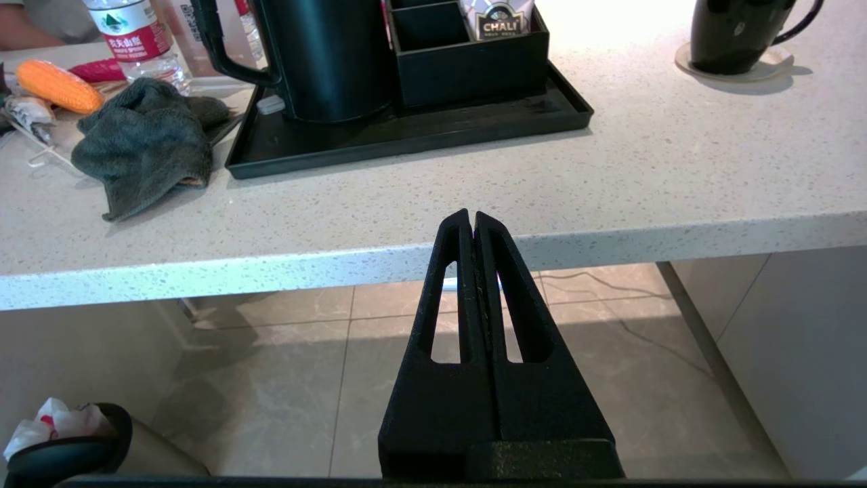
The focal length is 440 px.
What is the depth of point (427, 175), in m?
0.41
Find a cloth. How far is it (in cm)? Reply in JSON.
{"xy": [143, 150], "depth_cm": 44.5}
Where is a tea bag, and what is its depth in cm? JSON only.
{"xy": [504, 22], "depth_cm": 47.7}
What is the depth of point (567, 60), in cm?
55.2
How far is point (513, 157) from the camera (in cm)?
41.2
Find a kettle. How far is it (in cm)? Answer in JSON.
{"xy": [329, 72], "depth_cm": 44.3}
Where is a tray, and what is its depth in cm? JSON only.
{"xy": [278, 146], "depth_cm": 45.6}
